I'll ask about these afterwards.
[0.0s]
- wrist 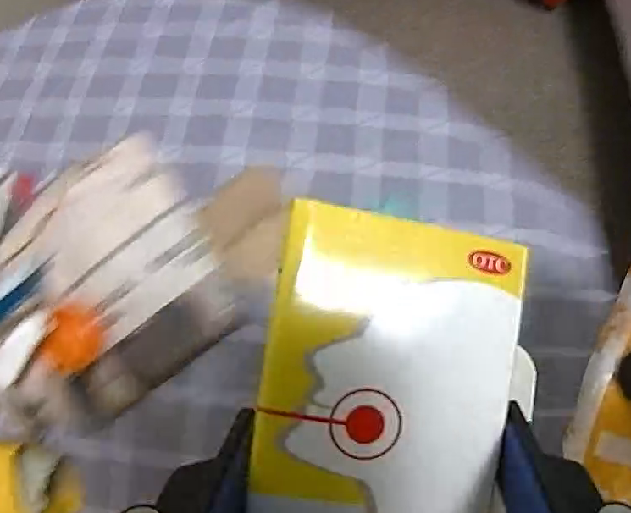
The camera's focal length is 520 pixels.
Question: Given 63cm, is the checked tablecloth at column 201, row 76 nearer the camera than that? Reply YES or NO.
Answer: YES

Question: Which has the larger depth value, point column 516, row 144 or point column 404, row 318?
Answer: point column 516, row 144

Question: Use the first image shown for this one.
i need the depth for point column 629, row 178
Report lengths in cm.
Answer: approx. 115.3cm

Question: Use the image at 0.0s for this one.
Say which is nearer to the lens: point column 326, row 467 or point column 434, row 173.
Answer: point column 326, row 467

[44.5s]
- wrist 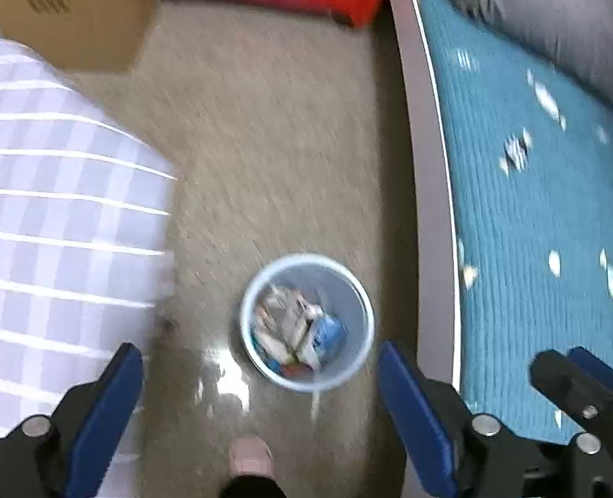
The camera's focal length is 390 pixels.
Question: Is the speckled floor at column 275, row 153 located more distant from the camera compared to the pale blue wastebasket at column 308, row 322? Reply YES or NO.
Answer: YES

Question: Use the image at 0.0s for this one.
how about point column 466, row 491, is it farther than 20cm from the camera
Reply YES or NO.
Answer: NO

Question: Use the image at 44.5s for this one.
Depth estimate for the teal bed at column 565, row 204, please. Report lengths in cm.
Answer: approx. 75.2cm

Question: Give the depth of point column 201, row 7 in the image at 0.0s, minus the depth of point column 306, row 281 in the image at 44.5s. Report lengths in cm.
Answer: -48.6cm

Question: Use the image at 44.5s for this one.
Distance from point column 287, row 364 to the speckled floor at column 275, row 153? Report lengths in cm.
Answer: approx. 59.7cm

